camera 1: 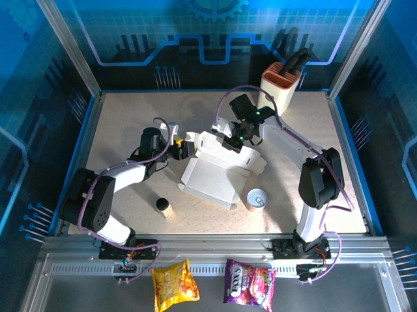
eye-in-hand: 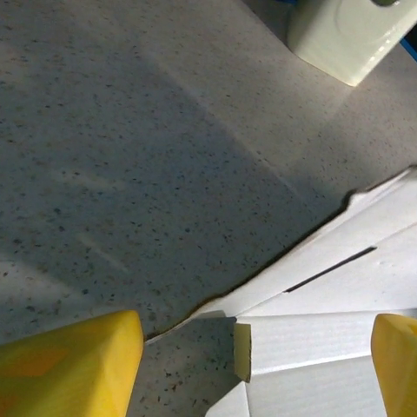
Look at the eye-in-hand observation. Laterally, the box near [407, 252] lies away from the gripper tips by 6.1 cm to the right.
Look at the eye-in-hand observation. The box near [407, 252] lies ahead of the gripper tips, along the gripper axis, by 4.7 cm.
